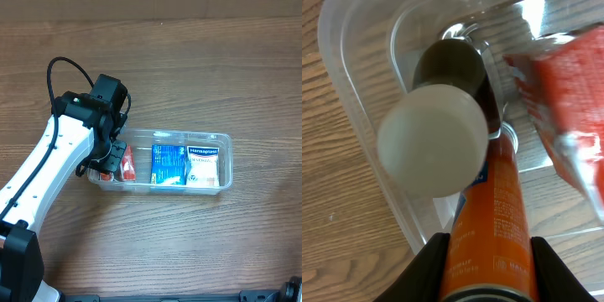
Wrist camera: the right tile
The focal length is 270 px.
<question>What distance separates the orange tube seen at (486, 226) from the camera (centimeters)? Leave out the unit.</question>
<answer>8.1</answer>
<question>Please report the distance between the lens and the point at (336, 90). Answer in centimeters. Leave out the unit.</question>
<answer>19.7</answer>
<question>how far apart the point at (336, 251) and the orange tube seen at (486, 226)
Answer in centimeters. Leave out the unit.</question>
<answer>22.3</answer>
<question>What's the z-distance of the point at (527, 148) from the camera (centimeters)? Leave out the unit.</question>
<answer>19.0</answer>
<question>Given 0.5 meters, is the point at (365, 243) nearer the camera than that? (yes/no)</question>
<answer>Yes</answer>
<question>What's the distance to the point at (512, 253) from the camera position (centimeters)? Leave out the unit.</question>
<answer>7.2</answer>
